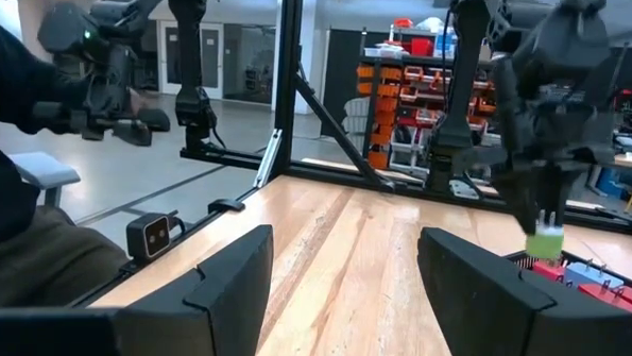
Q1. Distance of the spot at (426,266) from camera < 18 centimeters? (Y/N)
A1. Y

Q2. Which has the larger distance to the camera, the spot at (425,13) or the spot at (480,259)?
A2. The spot at (425,13) is farther.

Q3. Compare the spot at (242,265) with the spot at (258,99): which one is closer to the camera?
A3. It looks like the spot at (242,265) is nearer.

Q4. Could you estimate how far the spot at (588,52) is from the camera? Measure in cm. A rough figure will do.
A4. 33 centimeters, roughly.

